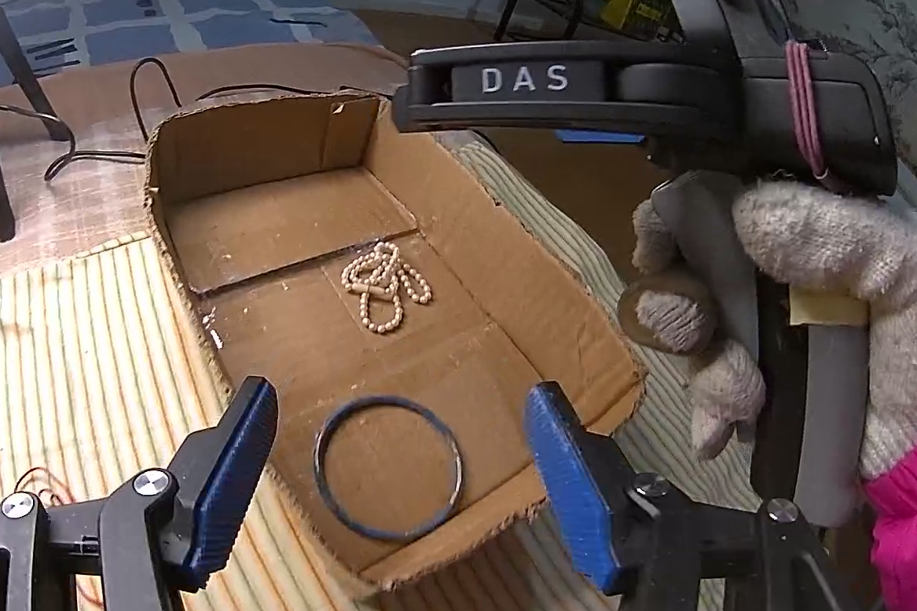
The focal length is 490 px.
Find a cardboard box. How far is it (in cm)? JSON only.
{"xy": [262, 195], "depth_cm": 31.1}
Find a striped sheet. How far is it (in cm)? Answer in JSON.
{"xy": [74, 369], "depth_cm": 19.8}
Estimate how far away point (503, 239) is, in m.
0.274
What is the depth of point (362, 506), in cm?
19.2
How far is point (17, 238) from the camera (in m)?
0.240
